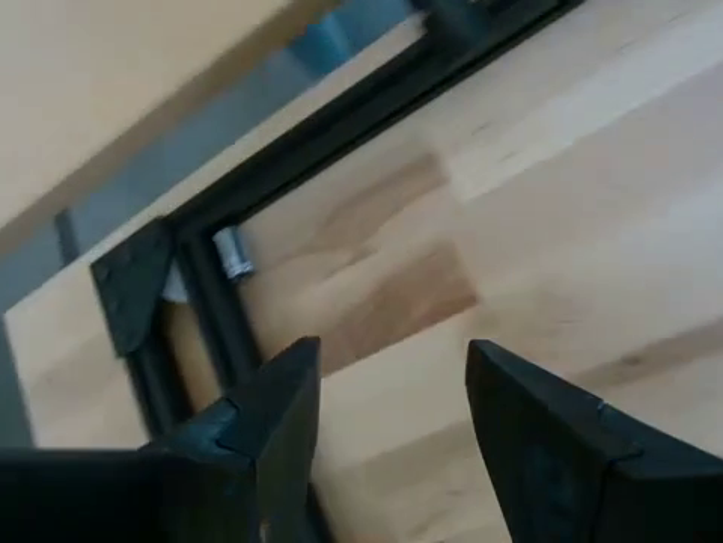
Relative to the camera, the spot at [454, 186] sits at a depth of 22.8 cm.
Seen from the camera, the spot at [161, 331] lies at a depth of 26.2 cm.
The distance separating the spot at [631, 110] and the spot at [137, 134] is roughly 27.8 cm.
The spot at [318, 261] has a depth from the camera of 24.9 cm.
